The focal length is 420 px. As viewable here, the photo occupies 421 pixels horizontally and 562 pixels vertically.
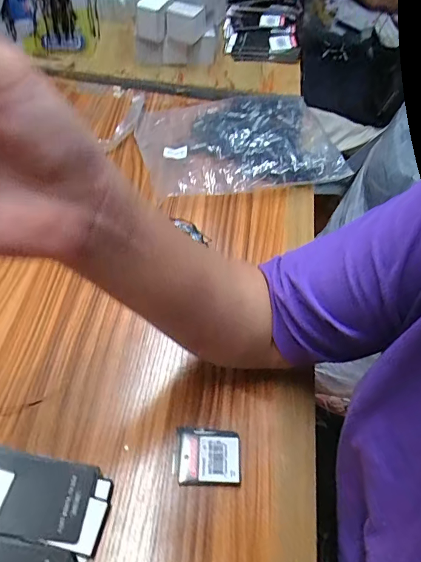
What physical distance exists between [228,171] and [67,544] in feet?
1.337

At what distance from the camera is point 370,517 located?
0.276 metres

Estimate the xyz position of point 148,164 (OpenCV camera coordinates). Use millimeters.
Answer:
(-77, -146, 524)

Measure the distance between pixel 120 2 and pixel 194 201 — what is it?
461mm

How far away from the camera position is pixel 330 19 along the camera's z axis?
1.545 metres

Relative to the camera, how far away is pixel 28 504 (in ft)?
0.980

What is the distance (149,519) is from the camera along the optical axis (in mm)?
321

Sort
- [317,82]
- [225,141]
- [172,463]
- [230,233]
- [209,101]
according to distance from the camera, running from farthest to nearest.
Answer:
[317,82] → [209,101] → [225,141] → [230,233] → [172,463]

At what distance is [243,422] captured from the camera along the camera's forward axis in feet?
1.215

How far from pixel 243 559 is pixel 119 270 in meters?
0.249

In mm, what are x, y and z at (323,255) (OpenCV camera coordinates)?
(85, -19, 315)

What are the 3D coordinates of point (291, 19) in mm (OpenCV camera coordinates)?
(142, -458, 732)

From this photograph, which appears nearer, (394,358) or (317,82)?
(394,358)

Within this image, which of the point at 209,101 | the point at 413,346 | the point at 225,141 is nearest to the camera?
the point at 413,346

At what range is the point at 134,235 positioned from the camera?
0.203m

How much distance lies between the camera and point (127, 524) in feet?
1.039

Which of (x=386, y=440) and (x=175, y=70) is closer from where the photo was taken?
(x=386, y=440)

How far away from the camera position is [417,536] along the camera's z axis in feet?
0.771

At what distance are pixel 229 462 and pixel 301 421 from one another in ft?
0.253

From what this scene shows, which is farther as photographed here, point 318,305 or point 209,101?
point 209,101

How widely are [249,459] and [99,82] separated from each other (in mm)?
572

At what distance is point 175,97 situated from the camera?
2.065 ft

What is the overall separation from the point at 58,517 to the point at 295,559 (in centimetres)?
17.9
